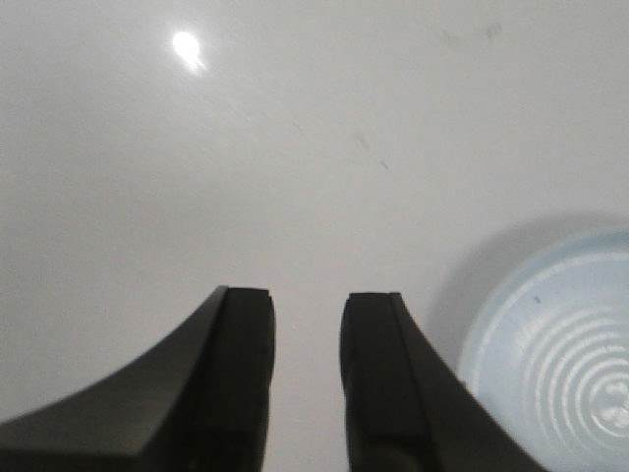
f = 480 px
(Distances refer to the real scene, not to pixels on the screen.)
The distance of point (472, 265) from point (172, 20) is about 21.5 cm.
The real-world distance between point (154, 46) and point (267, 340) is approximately 22.9 cm.
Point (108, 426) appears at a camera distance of 6.4 cm.
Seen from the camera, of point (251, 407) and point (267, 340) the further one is point (267, 340).
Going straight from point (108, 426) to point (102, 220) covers 23.4 cm.
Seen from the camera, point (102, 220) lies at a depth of 27.7 cm.
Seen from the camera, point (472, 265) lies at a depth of 26.5 cm.
